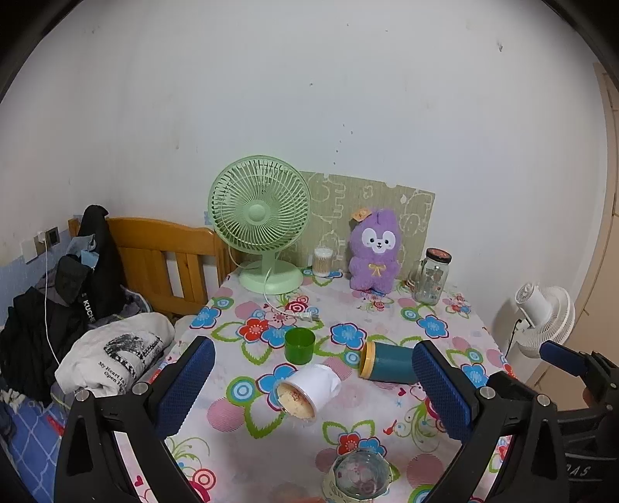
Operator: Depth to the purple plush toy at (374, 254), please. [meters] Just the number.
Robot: 0.594
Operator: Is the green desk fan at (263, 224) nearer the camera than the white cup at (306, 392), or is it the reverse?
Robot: white cup
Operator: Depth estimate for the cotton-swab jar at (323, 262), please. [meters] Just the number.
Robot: 0.672
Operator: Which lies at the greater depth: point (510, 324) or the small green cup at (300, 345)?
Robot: point (510, 324)
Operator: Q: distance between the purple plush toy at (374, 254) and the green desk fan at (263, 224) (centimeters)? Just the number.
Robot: 29.2
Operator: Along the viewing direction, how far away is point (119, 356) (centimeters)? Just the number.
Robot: 38.7
